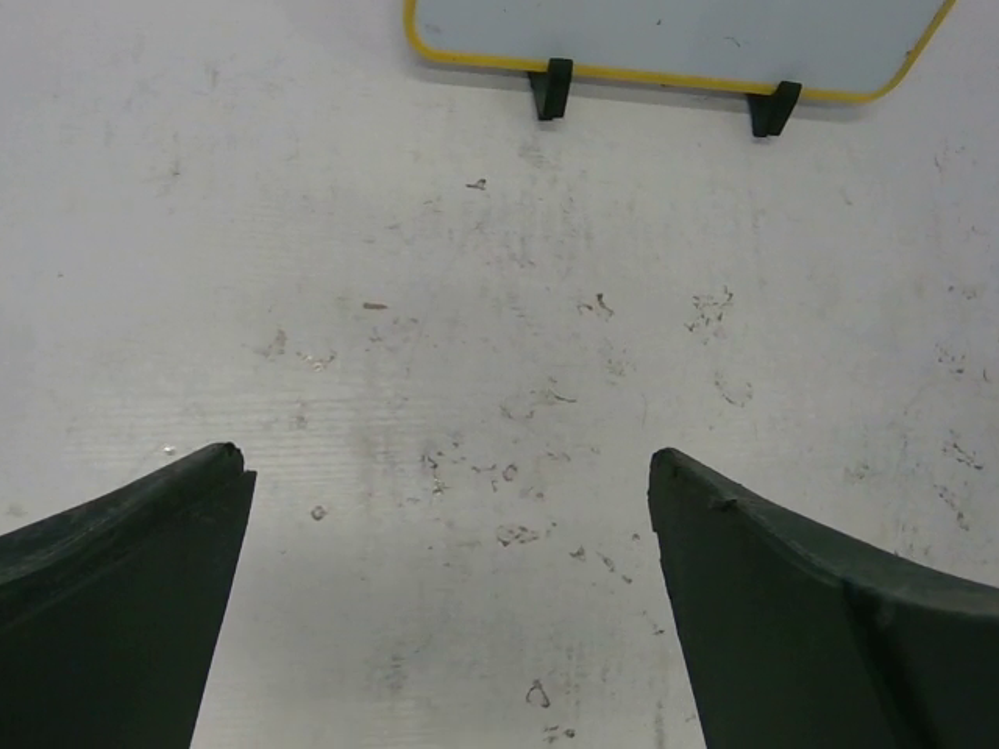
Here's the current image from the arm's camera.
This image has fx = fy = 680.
Give the lateral move that would center the gripper on the whiteboard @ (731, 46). Answer in a sentence.
Compared with the fingertips, the whiteboard sits off to the side by 0.149m right.
How far ahead along the tool axis is the whiteboard from the TCP? Answer in a sentence.
To be level with the whiteboard, the gripper must still advance 0.303m.
